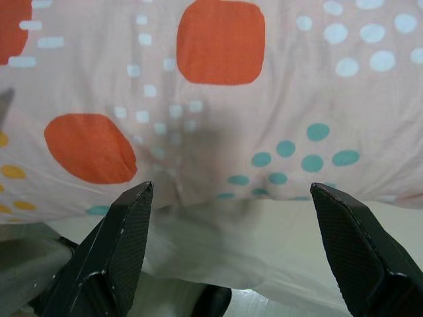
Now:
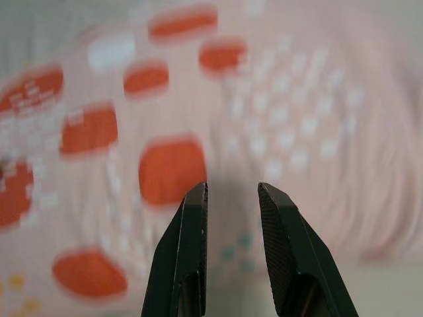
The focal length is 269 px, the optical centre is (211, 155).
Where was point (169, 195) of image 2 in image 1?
[211, 71]
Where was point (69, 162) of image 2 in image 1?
[86, 2]
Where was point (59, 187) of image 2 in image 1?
[68, 31]
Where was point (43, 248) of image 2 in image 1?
[39, 104]
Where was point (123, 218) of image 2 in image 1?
[147, 88]
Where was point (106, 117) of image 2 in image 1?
out of view
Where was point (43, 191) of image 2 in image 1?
[45, 31]
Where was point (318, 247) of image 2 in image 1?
on the gripper
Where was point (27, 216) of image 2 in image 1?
[21, 59]
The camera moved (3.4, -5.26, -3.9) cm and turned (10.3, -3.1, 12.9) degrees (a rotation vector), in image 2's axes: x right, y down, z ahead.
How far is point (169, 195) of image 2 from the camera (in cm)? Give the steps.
Match in image 1: (211, 71)
Lens distortion: small
With the camera's turn undone = (211, 71) rotated by (-10.3, 3.1, -12.9) degrees = (212, 122)
Parallax in y = 122 - 195 = -73 px
Pixels from centre = 122 - 155 = -33 px
Depth = (focal length * move down - pixels from centre * move ahead) / parallax = (269 * (-5.26) - (-33) * (-3.9)) / (-73) = (-1414.94 - 128.7) / (-73) = -1543.64 / (-73) = 21.1 cm
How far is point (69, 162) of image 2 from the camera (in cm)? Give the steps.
Match in image 1: (86, 2)
Lens distortion: small
With the camera's turn undone = (86, 2) rotated by (-10.3, 3.1, -12.9) degrees = (88, 89)
Parallax in y = 89 - 162 = -73 px
Pixels from centre = 89 - 155 = -66 px
Depth = (focal length * move down - pixels from centre * move ahead) / parallax = (269 * (-5.26) - (-66) * (-3.9)) / (-73) = (-1414.94 - 257.4) / (-73) = -1672.34 / (-73) = 22.9 cm
